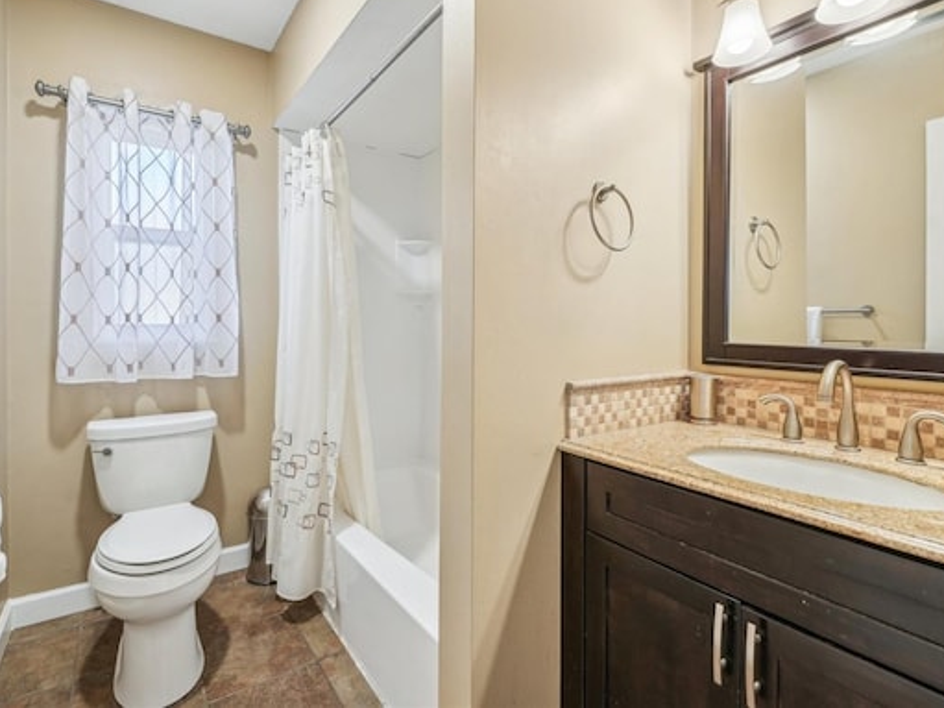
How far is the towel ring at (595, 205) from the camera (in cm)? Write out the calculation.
Edges: (600, 181), (618, 253)
True span ≈ 18.8 cm
Span in pixels = sqrt((618 - 600)^2 + (253 - 181)^2) = 74 px
Focal length ≈ 480 px
Distance = focal length * true span / span in pixels = 480 * 18.8 / 74 = 121.9 cm
